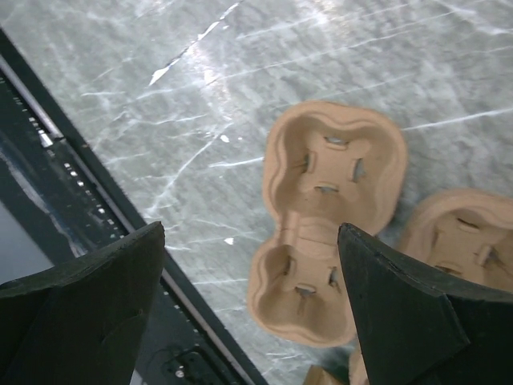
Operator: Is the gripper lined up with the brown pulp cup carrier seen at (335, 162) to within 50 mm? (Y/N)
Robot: N
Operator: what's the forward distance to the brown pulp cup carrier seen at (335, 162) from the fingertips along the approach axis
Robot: 117 mm
